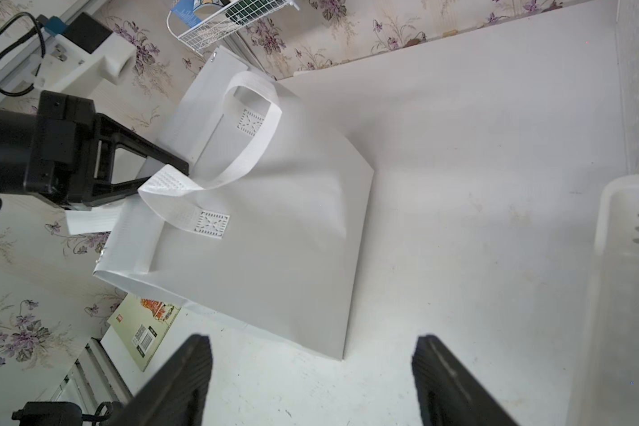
Operator: Looking down from my wrist, is the low white perforated tray at x=619, y=237 off to my left? Yes or no?
Robot: no
Operator: if the hand moves 300 mm straight ahead, does it still fall short of the low white perforated tray at x=619, y=237
Yes or no?
Robot: no
